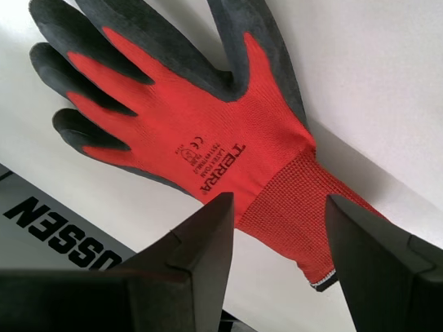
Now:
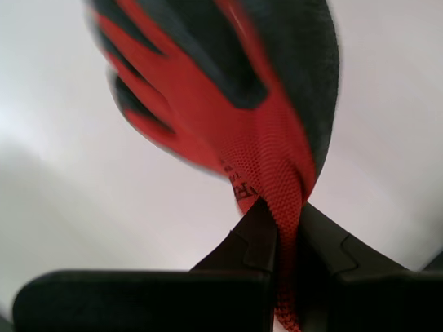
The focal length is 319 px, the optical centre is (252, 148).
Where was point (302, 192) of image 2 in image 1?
on the gripper
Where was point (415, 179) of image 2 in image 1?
out of view
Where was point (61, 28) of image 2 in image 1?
out of view
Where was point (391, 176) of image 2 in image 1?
out of view
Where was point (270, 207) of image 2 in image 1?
on the gripper
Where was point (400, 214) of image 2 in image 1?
out of view
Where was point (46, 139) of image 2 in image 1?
out of view
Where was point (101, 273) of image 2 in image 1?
on the gripper
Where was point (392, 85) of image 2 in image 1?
out of view
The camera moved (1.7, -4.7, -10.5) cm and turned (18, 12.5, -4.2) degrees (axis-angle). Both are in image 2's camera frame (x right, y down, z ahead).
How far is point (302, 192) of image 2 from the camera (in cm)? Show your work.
Same point in image 1: it moves with the camera, so can't triangulate
Estimated depth: about 9.1 cm
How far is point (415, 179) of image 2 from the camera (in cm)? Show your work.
Same point in image 1: out of view, so can't triangulate
Estimated depth: about 30.2 cm
